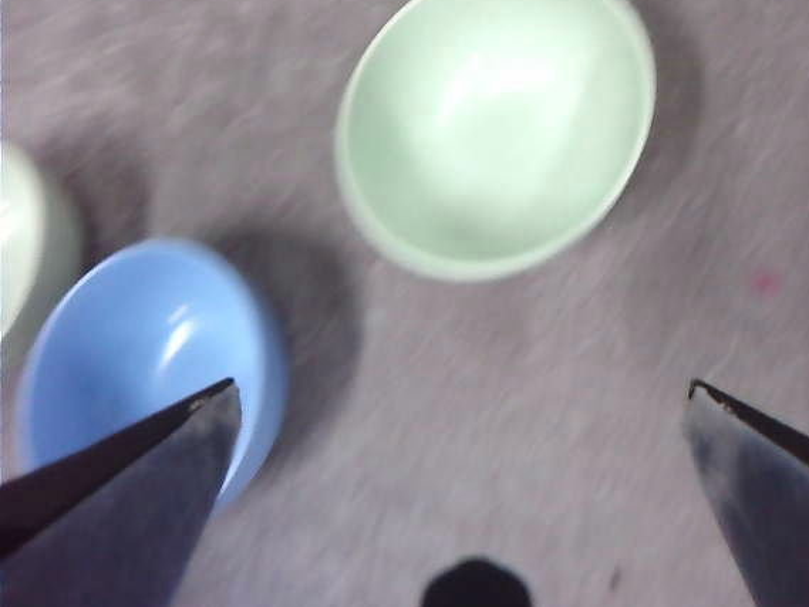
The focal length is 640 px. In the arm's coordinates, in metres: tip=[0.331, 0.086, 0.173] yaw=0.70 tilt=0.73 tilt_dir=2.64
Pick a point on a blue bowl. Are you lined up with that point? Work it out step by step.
Blue bowl: pixel (162, 323)
Spot straight below the gripper: (575, 435)
Error right in the image ≈ -0.219 m
Error up in the image ≈ 0.059 m
Image right, in the arm's axes = (cos(yaw), sin(yaw)) = (cos(0.70), sin(0.70)) = (0.765, 0.644)
Image up, in the arm's axes = (-sin(yaw), cos(yaw)) = (-0.644, 0.765)
Move = error right * image right + error up * image up = -0.219 * (0.765, 0.644) + 0.059 * (-0.644, 0.765) = (-0.206, -0.096) m
Target = tip + move = (0.331, 0.086) + (-0.206, -0.096) = (0.125, -0.010) m
Length of the move = sqrt((-0.206)^2 + (-0.096)^2) = 0.227 m
Lined up (within 0.02 m)? 0.227 >= 0.02, so no
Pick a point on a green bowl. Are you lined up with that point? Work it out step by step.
Green bowl: pixel (498, 104)
Spot straight below the gripper: (575, 435)
Error right in the image ≈ -0.030 m
Error up in the image ≈ 0.163 m
Image right, in the arm's axes = (cos(yaw), sin(yaw)) = (cos(0.70), sin(0.70)) = (0.765, 0.644)
Image up, in the arm's axes = (-sin(yaw), cos(yaw)) = (-0.644, 0.765)
Move = error right * image right + error up * image up = -0.030 * (0.765, 0.644) + 0.163 * (-0.644, 0.765) = (-0.128, 0.105) m
Target = tip + move = (0.331, 0.086) + (-0.128, 0.105) = (0.203, 0.191) m
Length of the move = sqrt((-0.128)^2 + 0.105^2) = 0.166 m
Lined up (within 0.02 m)? 0.166 >= 0.02, so no
